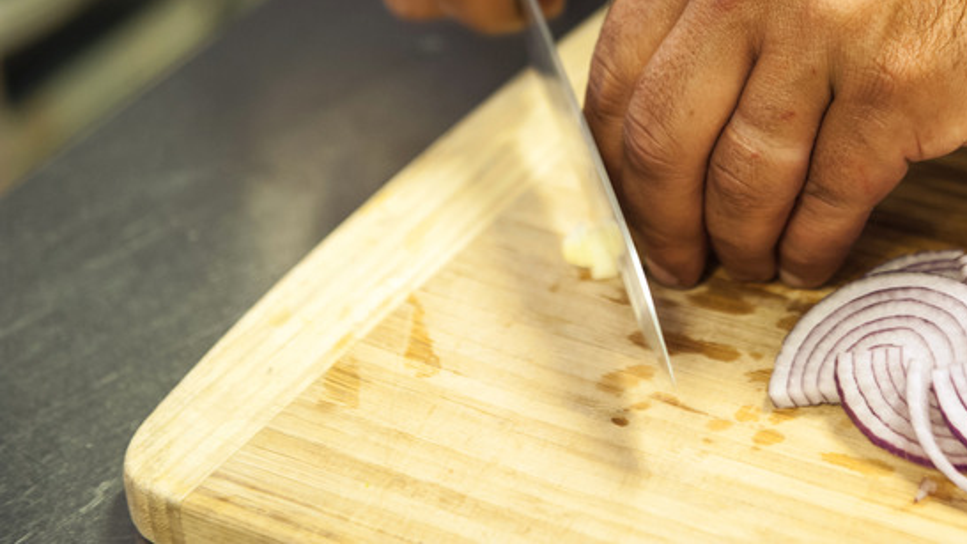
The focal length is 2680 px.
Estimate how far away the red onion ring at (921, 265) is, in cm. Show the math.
Edges: (867, 273), (961, 276)
True size ≈ 2.7 cm
Size in the image = √((961 - 867)² + (276 - 273)²) = 94 px
Distance from the camera = focal length × true size / size in the image = 2680 × 2.7 / 94 = 77.0 cm
